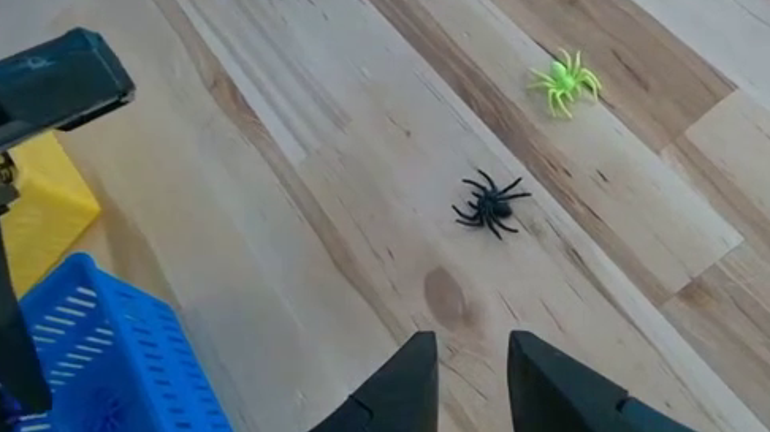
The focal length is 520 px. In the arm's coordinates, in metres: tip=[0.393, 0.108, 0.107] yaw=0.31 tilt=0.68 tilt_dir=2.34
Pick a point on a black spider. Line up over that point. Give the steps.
Black spider: at (491, 209)
Going straight down, the gripper lands at: (547, 370)
Error right in the image ≈ -0.020 m
Error up in the image ≈ 0.072 m
Image right, in the arm's axes = (cos(yaw), sin(yaw)) = (cos(0.31), sin(0.31)) = (0.952, 0.305)
Image up, in the arm's axes = (-sin(yaw), cos(yaw)) = (-0.305, 0.952)
Move = error right × image right + error up × image up = -0.020 × (0.952, 0.305) + 0.072 × (-0.305, 0.952) = (-0.041, 0.062) m
Target = tip + move = (0.393, 0.108) + (-0.041, 0.062) = (0.352, 0.170) m
Distance to move = √((-0.041)² + 0.062²) = 0.074 m
Lined up to begin with (within 0.02 m)? 0.074 ≥ 0.02, so no
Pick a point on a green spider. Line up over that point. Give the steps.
Green spider: at (569, 75)
Going straight down, the gripper lands at: (547, 370)
Error right in the image ≈ 0.018 m
Error up in the image ≈ 0.133 m
Image right, in the arm's axes = (cos(yaw), sin(yaw)) = (cos(0.31), sin(0.31)) = (0.952, 0.305)
Image up, in the arm's axes = (-sin(yaw), cos(yaw)) = (-0.305, 0.952)
Move = error right × image right + error up × image up = 0.018 × (0.952, 0.305) + 0.133 × (-0.305, 0.952) = (-0.023, 0.132) m
Target = tip + move = (0.393, 0.108) + (-0.023, 0.132) = (0.370, 0.240) m
Distance to move = √((-0.023)² + 0.132²) = 0.134 m
Lined up to begin with (within 0.02 m)? 0.134 ≥ 0.02, so no
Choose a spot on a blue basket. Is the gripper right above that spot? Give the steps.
Blue basket: at (94, 345)
Going straight down, the gripper lands at: (547, 370)
Error right in the image ≈ -0.228 m
Error up in the image ≈ 0.014 m
Image right, in the arm's axes = (cos(yaw), sin(yaw)) = (cos(0.31), sin(0.31)) = (0.952, 0.305)
Image up, in the arm's axes = (-sin(yaw), cos(yaw)) = (-0.305, 0.952)
Move = error right × image right + error up × image up = -0.228 × (0.952, 0.305) + 0.014 × (-0.305, 0.952) = (-0.221, -0.056) m
Target = tip + move = (0.393, 0.108) + (-0.221, -0.056) = (0.172, 0.052) m
Distance to move = √((-0.221)² + (-0.056)²) = 0.228 m
Lined up (within 0.02 m)? 0.228 ≥ 0.02, so no
